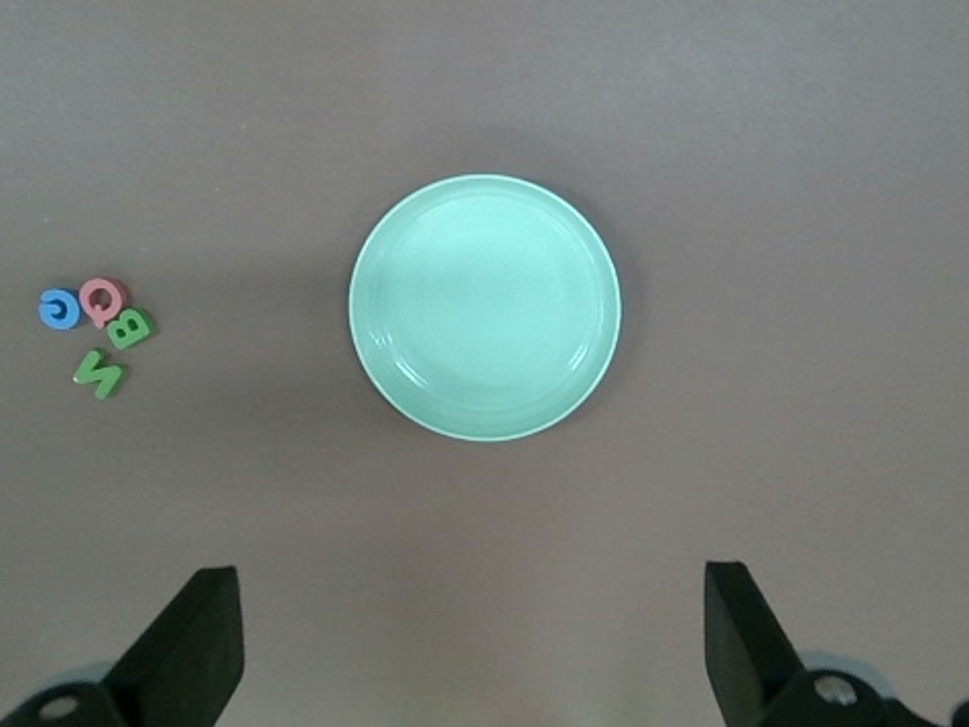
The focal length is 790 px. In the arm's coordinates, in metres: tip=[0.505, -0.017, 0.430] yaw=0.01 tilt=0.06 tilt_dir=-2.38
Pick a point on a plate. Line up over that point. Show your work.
Plate: at (486, 287)
Spot straight below the gripper: (531, 279)
Gap right in the picture: about -0.034 m
Gap up in the picture: about -0.007 m
Picture right, in the arm's axes = (cos(yaw), sin(yaw)) = (cos(0.01), sin(0.01)) = (1.000, 0.010)
Picture up, in the arm's axes = (-sin(yaw), cos(yaw)) = (-0.010, 1.000)
Move = gap right * picture right + gap up * picture up = -0.034 * (1.000, 0.010) + (-0.007) * (-0.010, 1.000) = (-0.034, -0.007) m
Goal = tip + move = (0.505, -0.017) + (-0.034, -0.007) = (0.471, -0.024) m
Distance to move = sqrt((-0.034)^2 + (-0.007)^2) = 0.035 m
Lined up before the move (within 0.02 m)? 0.035 >= 0.02, so no
